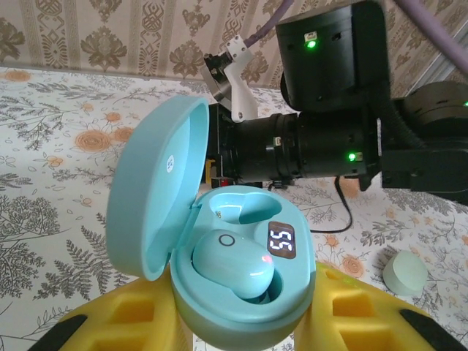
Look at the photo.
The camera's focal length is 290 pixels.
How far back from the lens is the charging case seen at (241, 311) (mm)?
61 millimeters

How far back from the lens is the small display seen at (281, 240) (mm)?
84 millimeters

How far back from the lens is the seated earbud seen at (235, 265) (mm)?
66 millimeters

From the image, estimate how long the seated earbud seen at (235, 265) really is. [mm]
21 millimeters

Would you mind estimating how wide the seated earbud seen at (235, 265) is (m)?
0.013 meters

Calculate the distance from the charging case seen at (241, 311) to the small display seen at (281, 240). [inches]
1.1 inches

